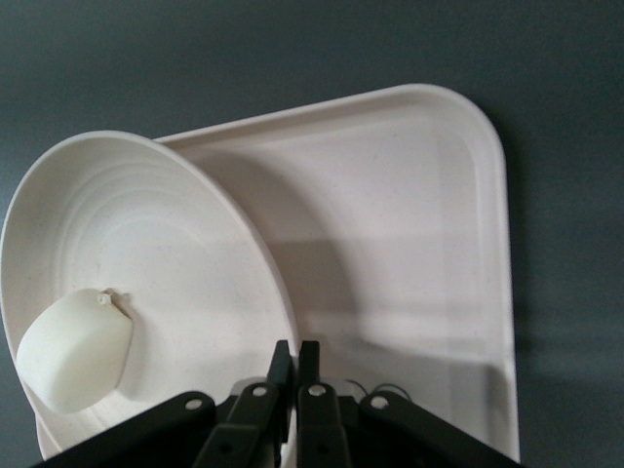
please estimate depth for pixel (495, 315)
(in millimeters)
~139 millimeters

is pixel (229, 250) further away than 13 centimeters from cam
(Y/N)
Y

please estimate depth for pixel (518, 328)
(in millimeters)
~139 millimeters

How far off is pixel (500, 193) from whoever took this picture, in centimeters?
~13.6 centimeters

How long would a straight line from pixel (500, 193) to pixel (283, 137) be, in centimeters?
~9.4 centimeters

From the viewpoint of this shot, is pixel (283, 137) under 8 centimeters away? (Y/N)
N

